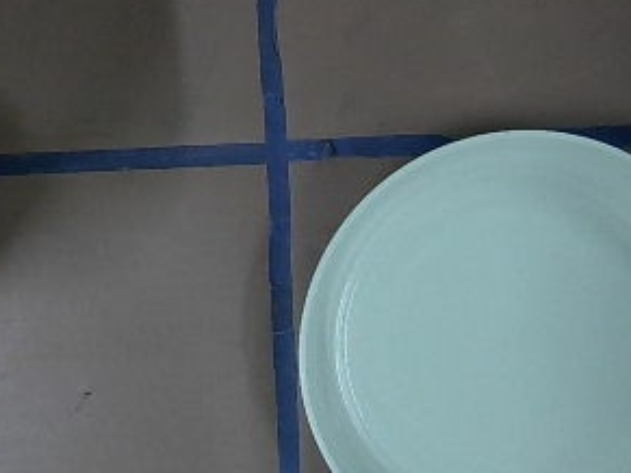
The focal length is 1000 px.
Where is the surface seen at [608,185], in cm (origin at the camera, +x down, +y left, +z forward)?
(-2.3, -13.1, 44.9)

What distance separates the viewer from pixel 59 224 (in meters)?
0.464

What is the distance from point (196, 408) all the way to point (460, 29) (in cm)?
21.5

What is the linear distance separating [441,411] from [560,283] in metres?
0.081

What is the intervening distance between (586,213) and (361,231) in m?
0.103

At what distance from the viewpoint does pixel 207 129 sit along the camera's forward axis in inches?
18.10

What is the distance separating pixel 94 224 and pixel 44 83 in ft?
0.226

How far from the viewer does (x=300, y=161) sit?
0.462 m

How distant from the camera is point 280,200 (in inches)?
18.29

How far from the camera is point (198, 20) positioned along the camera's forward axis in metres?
0.453

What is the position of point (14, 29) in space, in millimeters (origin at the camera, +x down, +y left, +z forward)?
(-95, 138, 453)

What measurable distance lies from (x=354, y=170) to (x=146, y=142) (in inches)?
3.82

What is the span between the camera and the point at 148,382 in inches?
18.68

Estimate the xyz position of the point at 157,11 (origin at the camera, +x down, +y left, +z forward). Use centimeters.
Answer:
(-10.3, 7.2, 45.3)

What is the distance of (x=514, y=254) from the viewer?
460mm

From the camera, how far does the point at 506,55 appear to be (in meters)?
0.457

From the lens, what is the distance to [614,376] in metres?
0.469

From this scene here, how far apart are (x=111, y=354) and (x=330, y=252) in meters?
0.116
